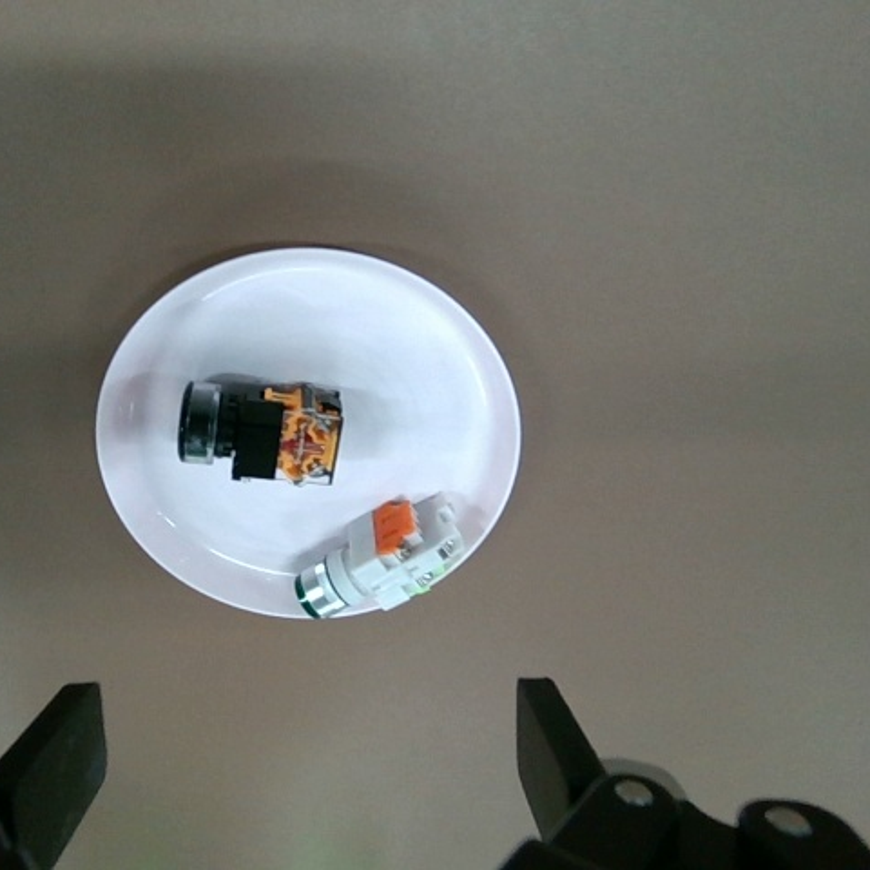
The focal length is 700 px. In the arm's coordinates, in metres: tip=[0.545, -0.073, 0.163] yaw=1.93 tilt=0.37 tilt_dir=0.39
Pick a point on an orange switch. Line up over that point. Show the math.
Orange switch: at (260, 432)
Spot straight below the gripper: (319, 420)
Error right in the picture ≈ -0.024 m
Error up in the picture ≈ -0.003 m
Picture right, in the arm's axes = (cos(yaw), sin(yaw)) = (cos(1.93), sin(1.93)) = (-0.352, 0.936)
Picture up, in the arm's axes = (-sin(yaw), cos(yaw)) = (-0.936, -0.352)
Move = error right * picture right + error up * picture up = -0.024 * (-0.352, 0.936) + (-0.003) * (-0.936, -0.352) = (0.011, -0.021) m
Target = tip + move = (0.545, -0.073) + (0.011, -0.021) = (0.556, -0.094) m
Distance to move = sqrt(0.011^2 + (-0.021)^2) = 0.024 m
Lined up already (within 0.02 m)? 0.024 >= 0.02, so no
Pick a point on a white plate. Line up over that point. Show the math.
White plate: at (450, 381)
Spot straight below the gripper: (319, 420)
Error right in the picture ≈ 0.058 m
Error up in the picture ≈ 0.006 m
Picture right, in the arm's axes = (cos(yaw), sin(yaw)) = (cos(1.93), sin(1.93)) = (-0.352, 0.936)
Picture up, in the arm's axes = (-sin(yaw), cos(yaw)) = (-0.936, -0.352)
Move = error right * picture right + error up * picture up = 0.058 * (-0.352, 0.936) + 0.006 * (-0.936, -0.352) = (-0.026, 0.052) m
Target = tip + move = (0.545, -0.073) + (-0.026, 0.052) = (0.519, -0.021) m
Distance to move = sqrt((-0.026)^2 + 0.052^2) = 0.058 m
Lined up already (within 0.02 m)? 0.058 >= 0.02, so no
